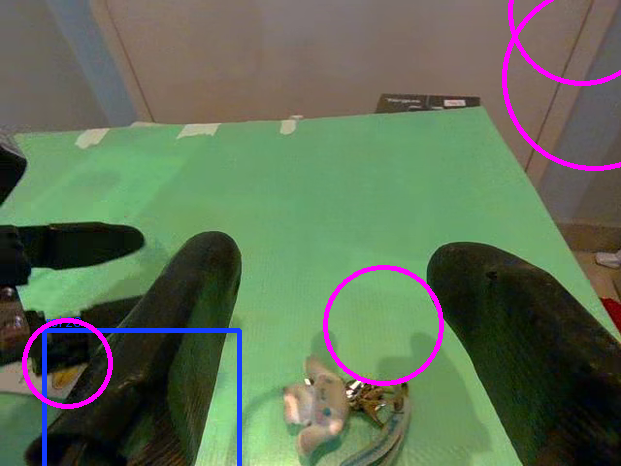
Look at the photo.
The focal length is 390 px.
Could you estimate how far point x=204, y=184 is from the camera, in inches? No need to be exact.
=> 16in.
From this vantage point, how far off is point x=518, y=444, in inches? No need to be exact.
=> 3in.
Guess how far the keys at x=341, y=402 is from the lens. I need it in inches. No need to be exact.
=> 8in.
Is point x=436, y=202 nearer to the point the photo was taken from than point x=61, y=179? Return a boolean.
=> True
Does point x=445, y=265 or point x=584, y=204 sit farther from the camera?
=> Point x=584, y=204.
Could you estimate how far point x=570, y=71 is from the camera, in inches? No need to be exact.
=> 28in.
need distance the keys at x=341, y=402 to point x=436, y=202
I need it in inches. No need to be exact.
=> 8in.
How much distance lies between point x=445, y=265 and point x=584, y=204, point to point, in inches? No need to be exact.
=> 40in.
